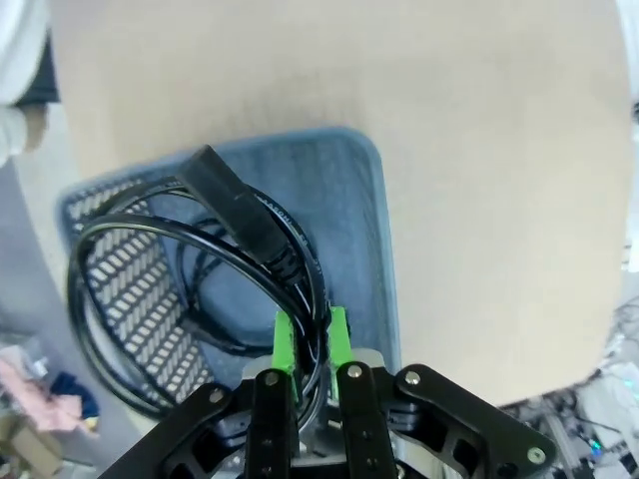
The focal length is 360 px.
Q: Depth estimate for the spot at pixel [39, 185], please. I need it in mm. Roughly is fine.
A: 1272 mm
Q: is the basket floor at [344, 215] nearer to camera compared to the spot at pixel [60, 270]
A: yep
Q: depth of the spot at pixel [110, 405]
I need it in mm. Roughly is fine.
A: 1824 mm
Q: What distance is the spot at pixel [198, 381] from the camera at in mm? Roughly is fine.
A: 371 mm
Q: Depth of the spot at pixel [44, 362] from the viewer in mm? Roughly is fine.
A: 1719 mm
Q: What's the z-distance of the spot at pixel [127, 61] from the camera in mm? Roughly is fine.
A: 277 mm
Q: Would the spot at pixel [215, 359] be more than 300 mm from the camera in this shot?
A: yep
